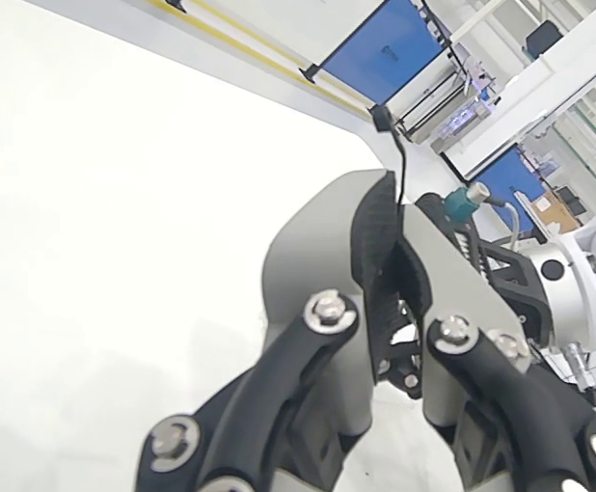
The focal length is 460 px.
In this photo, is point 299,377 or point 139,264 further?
point 139,264

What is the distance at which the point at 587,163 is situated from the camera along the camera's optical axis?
520.6cm

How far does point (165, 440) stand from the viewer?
7.8 centimetres

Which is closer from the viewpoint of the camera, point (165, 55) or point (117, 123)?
point (117, 123)

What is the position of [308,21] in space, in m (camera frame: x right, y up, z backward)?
(0.058, 1.539, -3.084)

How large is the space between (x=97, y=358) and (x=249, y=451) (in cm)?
20.0

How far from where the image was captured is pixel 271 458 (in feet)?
0.240

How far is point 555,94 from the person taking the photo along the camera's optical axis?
4.176 meters

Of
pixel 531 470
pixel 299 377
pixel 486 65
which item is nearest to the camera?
pixel 531 470

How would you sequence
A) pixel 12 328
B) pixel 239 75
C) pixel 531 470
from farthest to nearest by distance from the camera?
pixel 239 75 > pixel 12 328 > pixel 531 470

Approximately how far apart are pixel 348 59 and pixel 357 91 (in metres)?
0.470

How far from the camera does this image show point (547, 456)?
6.2 cm

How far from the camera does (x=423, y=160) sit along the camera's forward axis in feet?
15.366

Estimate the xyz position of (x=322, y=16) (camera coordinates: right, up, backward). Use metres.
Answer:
(0.157, 1.588, -3.097)

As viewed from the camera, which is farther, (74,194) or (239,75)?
(239,75)

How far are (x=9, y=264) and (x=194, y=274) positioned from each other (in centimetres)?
11.4

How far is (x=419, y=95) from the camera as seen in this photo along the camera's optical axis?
4565 millimetres

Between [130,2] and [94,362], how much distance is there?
2.386 meters

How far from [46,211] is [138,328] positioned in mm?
82

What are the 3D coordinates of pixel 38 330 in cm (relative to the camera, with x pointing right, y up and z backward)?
(-11.8, -3.8, -23.6)

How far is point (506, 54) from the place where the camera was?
208.56 inches

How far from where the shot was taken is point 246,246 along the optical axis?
403 mm

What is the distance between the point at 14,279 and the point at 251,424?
21.0 centimetres
